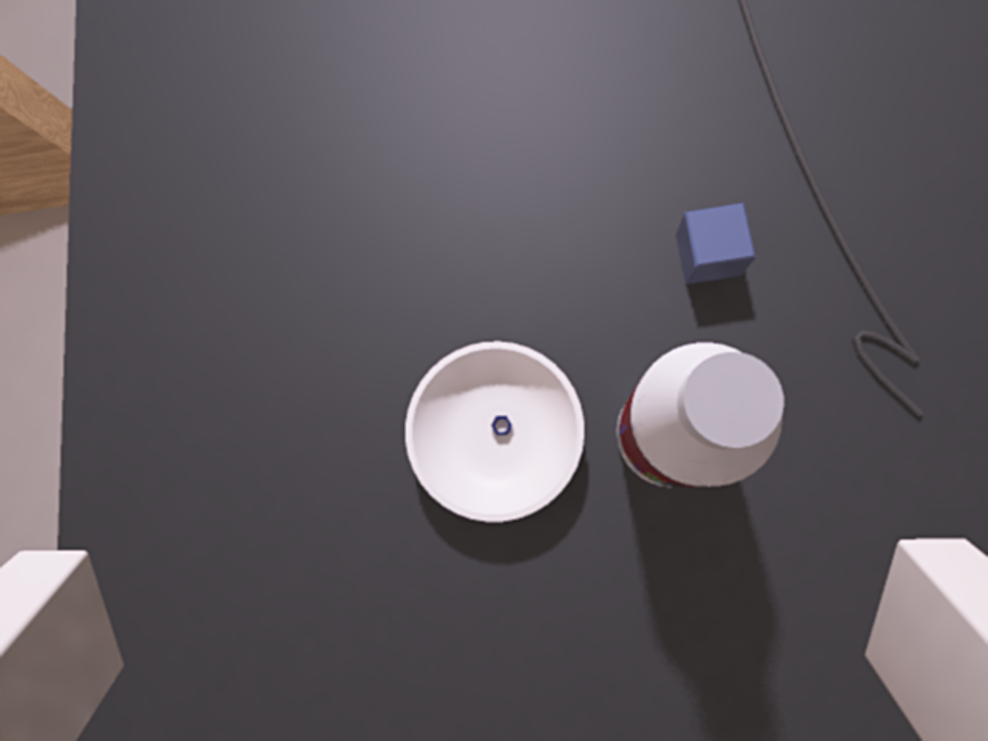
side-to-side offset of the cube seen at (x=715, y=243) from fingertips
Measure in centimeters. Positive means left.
-11
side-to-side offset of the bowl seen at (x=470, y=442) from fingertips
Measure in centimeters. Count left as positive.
1
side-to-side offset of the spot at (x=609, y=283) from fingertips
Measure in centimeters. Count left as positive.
-6
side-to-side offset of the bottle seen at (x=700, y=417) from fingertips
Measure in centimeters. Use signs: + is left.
-6
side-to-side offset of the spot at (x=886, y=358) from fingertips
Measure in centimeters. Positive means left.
-19
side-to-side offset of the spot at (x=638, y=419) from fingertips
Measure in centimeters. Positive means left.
-5
